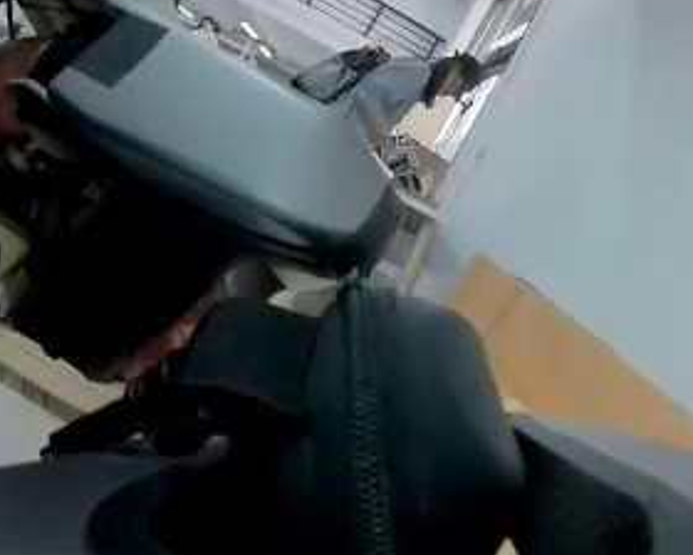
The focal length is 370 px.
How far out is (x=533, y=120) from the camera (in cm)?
166.7

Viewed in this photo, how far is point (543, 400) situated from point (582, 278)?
387 millimetres

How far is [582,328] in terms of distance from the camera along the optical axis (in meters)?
0.86

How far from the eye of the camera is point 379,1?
16.082 feet

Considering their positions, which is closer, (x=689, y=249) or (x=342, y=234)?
(x=342, y=234)

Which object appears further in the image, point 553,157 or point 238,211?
point 553,157

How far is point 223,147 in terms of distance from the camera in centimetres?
6.3

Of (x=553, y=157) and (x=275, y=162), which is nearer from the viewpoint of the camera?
(x=275, y=162)

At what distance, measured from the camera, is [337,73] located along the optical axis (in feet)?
4.58

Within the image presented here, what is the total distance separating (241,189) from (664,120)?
133.0cm

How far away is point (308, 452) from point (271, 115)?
72 mm

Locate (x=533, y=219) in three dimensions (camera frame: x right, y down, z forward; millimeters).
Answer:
(734, -220, 1341)

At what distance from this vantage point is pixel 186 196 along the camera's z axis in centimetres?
6.7

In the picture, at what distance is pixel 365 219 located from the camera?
6.8 centimetres

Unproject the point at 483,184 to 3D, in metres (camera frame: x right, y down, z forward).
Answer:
(0.747, -0.501, 1.898)

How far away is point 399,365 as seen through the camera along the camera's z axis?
0.09 metres

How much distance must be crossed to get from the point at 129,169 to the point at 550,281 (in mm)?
1255

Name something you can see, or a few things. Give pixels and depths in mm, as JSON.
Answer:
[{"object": "black zipper track", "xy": [355, 457], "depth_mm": 79}]
